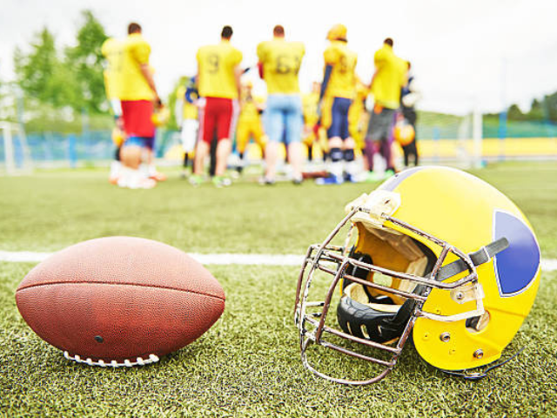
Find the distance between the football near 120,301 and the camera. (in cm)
87.1 centimeters
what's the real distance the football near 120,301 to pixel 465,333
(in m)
0.444 meters
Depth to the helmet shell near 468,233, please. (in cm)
85.7 centimeters
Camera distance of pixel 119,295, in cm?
87.5 centimeters
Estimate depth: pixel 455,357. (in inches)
34.7 inches
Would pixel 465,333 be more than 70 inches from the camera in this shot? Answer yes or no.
no
